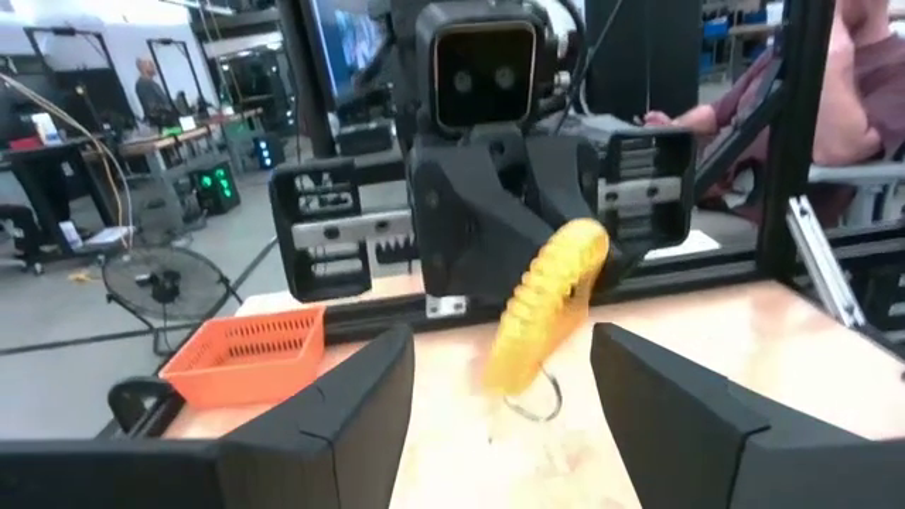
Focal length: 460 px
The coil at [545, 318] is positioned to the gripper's right.
